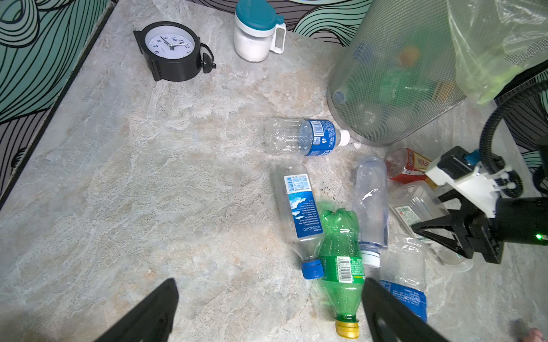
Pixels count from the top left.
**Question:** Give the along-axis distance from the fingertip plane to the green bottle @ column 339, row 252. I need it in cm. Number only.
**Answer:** 13.8

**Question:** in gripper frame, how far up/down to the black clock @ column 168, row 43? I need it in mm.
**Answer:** up 134

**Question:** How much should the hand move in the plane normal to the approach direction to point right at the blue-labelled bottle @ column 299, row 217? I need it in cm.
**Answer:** right 4.6, down 9.0

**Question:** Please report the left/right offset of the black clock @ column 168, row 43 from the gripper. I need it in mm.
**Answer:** left 187

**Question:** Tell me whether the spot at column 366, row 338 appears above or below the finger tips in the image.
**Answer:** below

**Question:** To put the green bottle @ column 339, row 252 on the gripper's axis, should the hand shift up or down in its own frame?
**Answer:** down

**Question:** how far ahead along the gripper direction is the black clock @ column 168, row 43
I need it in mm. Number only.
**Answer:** 372

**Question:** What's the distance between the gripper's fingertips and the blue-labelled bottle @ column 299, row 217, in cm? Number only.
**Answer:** 19.2

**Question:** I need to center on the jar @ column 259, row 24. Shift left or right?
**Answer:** left

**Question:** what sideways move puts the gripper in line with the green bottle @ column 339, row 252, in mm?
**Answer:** right 102

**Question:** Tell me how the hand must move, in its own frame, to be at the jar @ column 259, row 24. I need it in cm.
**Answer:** left 1.5, up 16.7, forward 40.1

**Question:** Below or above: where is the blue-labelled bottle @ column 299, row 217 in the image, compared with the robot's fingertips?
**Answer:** above

